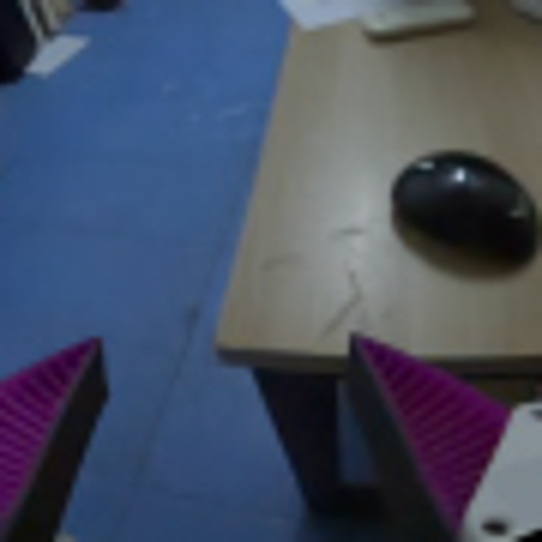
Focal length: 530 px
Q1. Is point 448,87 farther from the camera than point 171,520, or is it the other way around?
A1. Point 171,520.

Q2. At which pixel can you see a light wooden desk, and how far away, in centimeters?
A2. 382,123, 40.8cm

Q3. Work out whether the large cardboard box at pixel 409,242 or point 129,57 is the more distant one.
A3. Not found.

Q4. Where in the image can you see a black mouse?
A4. 466,207

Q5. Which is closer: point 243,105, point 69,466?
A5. Point 69,466.

